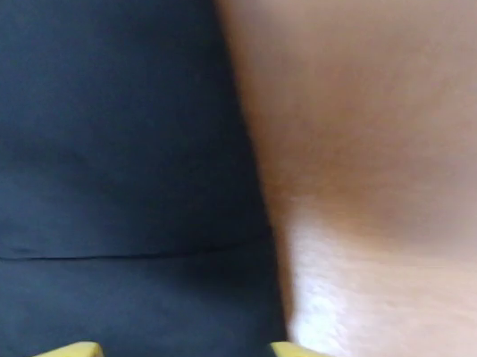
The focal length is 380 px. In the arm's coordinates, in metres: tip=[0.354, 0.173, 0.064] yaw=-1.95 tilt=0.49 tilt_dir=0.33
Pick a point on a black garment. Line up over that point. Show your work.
Black garment: pixel (70, 143)
Spot straight below the gripper: (239, 286)
Gap right in the image: about -0.062 m
Gap up in the image: about 0.052 m
Image right, in the arm's axes = (cos(yaw), sin(yaw)) = (cos(-1.95), sin(-1.95)) = (-0.370, -0.929)
Image up, in the arm's axes = (-sin(yaw), cos(yaw)) = (0.929, -0.370)
Move = gap right * image right + gap up * image up = -0.062 * (-0.370, -0.929) + 0.052 * (0.929, -0.370) = (0.071, 0.038) m
New position = tip + move = (0.354, 0.173) + (0.071, 0.038) = (0.425, 0.211) m
Length of the move = sqrt(0.071^2 + 0.038^2) = 0.081 m
Lined up to begin with (within 0.02 m)? 0.081 >= 0.02, so no
